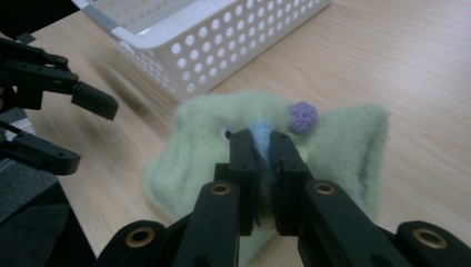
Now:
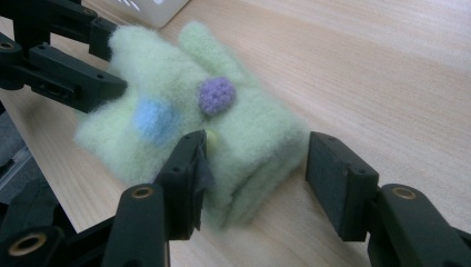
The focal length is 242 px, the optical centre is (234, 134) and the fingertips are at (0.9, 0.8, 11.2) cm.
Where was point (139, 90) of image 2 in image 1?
[192, 178]
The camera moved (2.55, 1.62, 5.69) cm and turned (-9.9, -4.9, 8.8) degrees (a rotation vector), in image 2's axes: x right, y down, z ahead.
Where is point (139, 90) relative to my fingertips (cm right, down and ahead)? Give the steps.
Same point in image 1: (192, 178)
Lens distortion: small
With the camera's turn undone = (192, 178) rotated by (9.9, 4.9, -8.8) degrees = (217, 140)
Disparity in x = 217 − 139 = 78 px
Pixels from centre = 217 − 234 = -17 px
Depth = (focal length × move right − pixels from centre × move ahead) / disparity = (242 × 2.55 − (-17) × 5.69) / 78 = (617.1 − (-96.73)) / 78 = 713.83 / 78 = 9.2 cm
Right of the camera = (x − centre x) × depth / focal length = (139 − 234) × 9.2 / 242 = -3.6 cm
Down from the camera = (y − centre y) × depth / focal length = (90 − 134) × 9.2 / 242 = -1.7 cm
From the fingertips = (right, down, depth) − fingertips = (-3.6, -1.7, 9.2) − (0.9, 0.8, 11.2) = (-4.5, -2.5, -2.0) cm
Between the fingers? no
